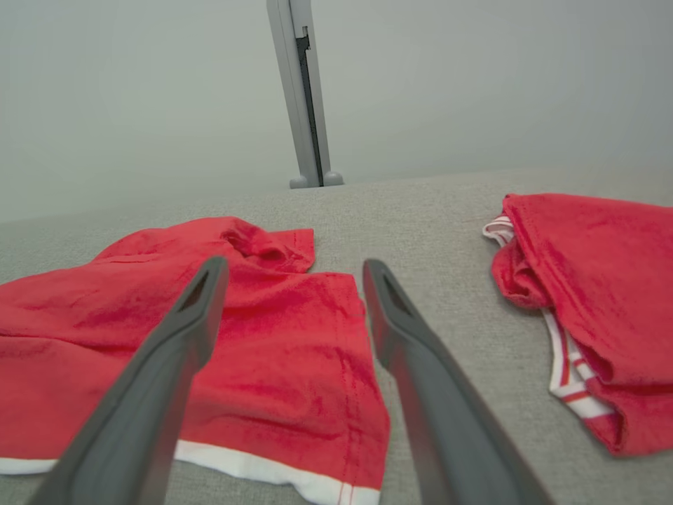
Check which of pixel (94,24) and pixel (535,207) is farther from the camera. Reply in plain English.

Probably pixel (94,24).

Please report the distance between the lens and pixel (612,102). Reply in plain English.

58.6 centimeters or so.

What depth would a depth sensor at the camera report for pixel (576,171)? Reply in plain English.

It's roughly 38.1 centimeters from the lens.

